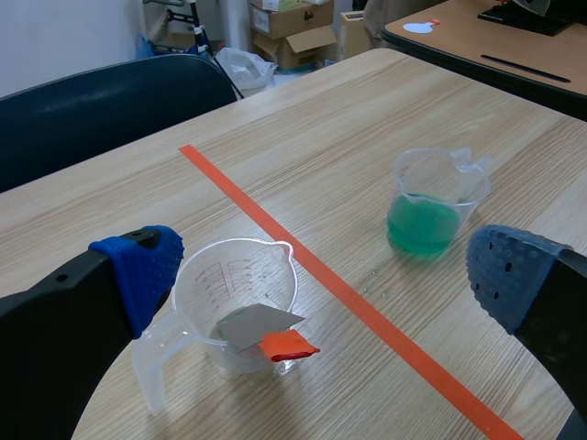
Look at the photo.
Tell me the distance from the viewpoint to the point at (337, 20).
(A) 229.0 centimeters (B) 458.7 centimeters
A
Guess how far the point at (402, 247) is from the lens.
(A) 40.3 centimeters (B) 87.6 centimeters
A
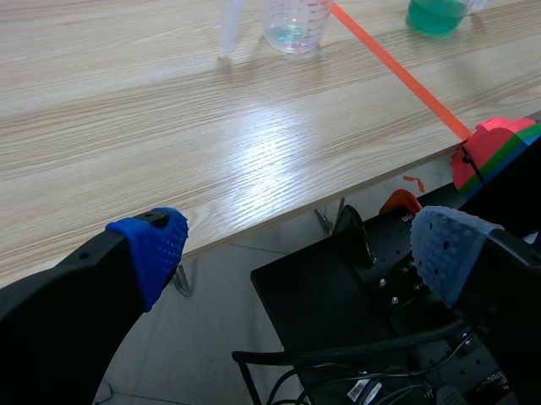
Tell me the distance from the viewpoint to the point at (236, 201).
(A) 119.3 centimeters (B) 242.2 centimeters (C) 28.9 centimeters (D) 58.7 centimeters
C
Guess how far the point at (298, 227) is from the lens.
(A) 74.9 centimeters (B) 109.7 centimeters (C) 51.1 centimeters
B
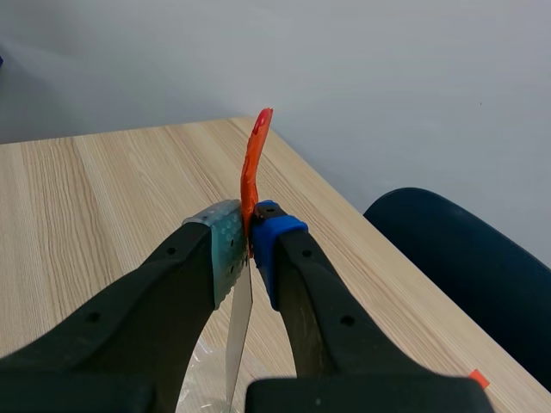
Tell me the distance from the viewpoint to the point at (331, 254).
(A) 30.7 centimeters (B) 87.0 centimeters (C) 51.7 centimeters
C
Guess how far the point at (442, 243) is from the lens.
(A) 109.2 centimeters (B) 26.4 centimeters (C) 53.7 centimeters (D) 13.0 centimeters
C
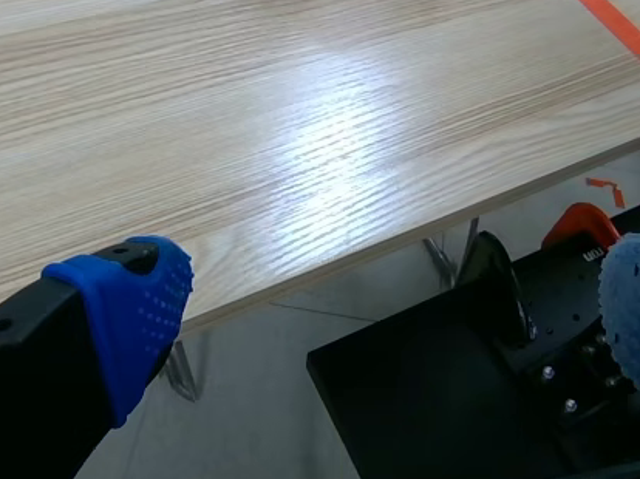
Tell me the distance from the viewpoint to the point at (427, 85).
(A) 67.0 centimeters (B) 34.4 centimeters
B
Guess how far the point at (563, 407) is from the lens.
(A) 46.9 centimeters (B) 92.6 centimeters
A
